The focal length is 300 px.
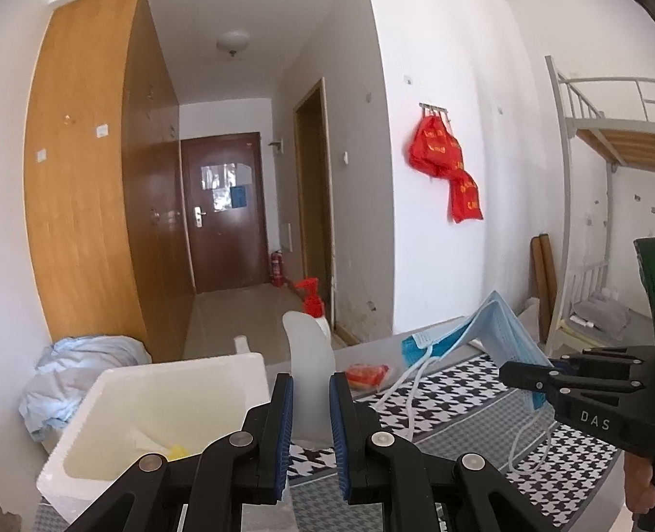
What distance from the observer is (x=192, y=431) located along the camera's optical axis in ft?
0.848

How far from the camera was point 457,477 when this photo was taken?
5.5 centimetres

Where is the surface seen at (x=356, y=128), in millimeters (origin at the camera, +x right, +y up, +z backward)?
(181, 844, -1683)

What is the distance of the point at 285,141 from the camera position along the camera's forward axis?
10.221ft

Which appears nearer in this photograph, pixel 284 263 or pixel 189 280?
pixel 189 280

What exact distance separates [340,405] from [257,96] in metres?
4.190

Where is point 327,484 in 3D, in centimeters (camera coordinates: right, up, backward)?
(0.3, -24.9, -27.4)

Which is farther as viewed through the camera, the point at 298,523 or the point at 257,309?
the point at 257,309

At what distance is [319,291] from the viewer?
10.022ft

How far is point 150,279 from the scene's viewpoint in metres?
1.465

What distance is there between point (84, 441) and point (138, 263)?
1355 millimetres

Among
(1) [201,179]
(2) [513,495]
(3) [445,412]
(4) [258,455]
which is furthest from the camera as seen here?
(1) [201,179]

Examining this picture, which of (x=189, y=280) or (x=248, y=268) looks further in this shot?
(x=248, y=268)

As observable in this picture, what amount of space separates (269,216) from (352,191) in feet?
7.184

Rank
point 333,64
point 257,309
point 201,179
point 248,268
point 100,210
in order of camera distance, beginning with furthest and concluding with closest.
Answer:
point 248,268, point 201,179, point 257,309, point 333,64, point 100,210

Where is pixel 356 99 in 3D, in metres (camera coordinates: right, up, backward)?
(0.186, 1.023, -1.609)

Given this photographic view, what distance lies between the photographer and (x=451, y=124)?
149.3 centimetres

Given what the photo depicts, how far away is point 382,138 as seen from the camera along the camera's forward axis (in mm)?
1450

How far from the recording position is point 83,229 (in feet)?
3.359

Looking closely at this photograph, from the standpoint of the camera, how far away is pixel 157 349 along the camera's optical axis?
135.7 centimetres

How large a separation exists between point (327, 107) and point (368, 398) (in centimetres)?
209.7

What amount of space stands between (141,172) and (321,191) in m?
1.742

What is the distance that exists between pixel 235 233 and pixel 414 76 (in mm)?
2955
